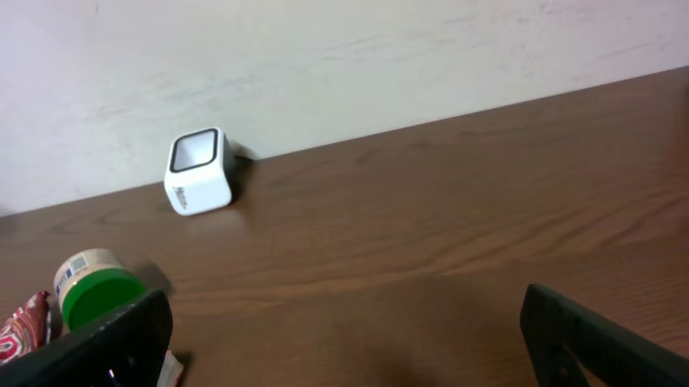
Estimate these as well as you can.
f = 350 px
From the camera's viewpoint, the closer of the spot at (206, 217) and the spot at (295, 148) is the spot at (206, 217).
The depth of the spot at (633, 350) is 6 centimeters.
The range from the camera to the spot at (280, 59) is 53 centimeters.
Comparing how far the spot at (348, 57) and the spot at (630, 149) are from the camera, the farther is the spot at (348, 57).
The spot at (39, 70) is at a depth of 54 centimeters.
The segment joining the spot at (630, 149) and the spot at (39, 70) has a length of 83 centimeters.
